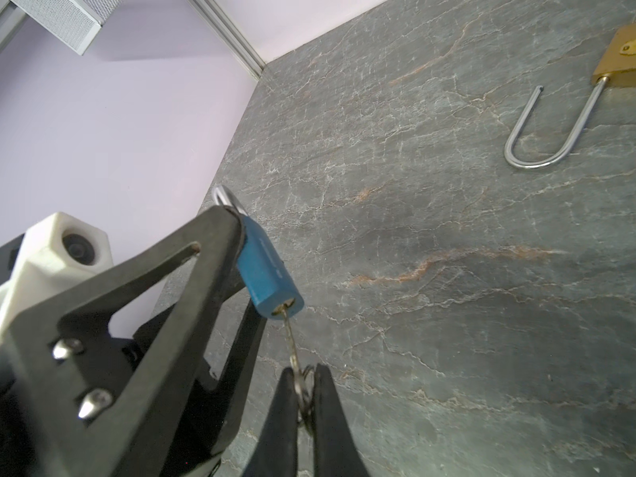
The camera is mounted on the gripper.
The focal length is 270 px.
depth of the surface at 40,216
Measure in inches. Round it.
17 inches.

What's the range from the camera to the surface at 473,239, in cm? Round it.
24 centimeters.

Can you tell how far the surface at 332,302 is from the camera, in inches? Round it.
12 inches.

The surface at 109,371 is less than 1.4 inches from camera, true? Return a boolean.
False

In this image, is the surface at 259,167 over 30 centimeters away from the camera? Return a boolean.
True

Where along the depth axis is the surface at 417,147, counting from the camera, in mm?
310 millimeters.

